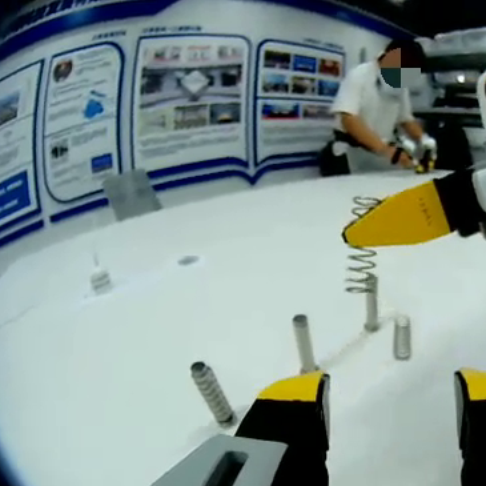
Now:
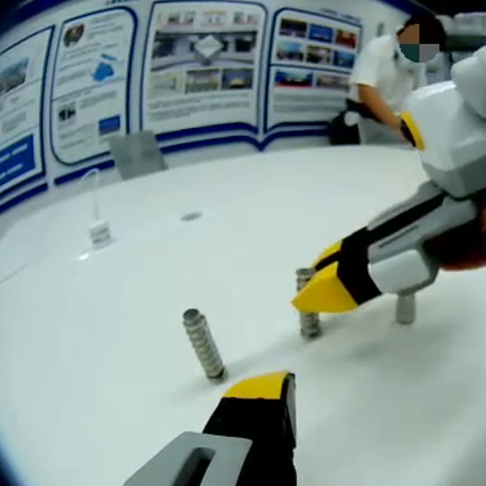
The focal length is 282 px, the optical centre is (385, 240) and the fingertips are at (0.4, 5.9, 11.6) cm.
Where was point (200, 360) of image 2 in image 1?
[209, 407]
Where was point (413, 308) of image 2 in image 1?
[409, 342]
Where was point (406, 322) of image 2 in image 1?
[403, 358]
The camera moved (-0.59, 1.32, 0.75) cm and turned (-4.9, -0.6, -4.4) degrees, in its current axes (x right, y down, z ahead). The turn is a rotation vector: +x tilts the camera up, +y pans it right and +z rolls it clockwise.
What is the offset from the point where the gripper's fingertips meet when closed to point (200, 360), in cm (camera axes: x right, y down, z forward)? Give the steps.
In image 1: (209, 407)
Lens distortion: too large to triangulate
Depth by eye ~ 14.2 cm
Right of the camera ~ -12.0 cm
Down from the camera ~ 7.7 cm
Offset = (right, down, depth) - fingertips = (-12.0, 7.7, 14.2) - (0.4, 5.9, 11.6) = (-12.4, 1.8, 2.6) cm
If I closed now, would that point be between the fingertips? no
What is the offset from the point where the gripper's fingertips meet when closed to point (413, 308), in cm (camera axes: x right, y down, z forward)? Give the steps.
In image 1: (409, 342)
Lens distortion: too large to triangulate
Depth by eye ~ 24.2 cm
Right of the camera = (x - centre x) * depth / focal length = (413 - 385) * 24.2 / 282 = 2.4 cm
Down from the camera = (y - centre y) * depth / focal length = (308 - 240) * 24.2 / 282 = 5.8 cm
Offset = (right, down, depth) - fingertips = (2.4, 5.8, 24.2) - (0.4, 5.9, 11.6) = (2.0, -0.1, 12.6) cm
If I closed now, would that point be between the fingertips? no
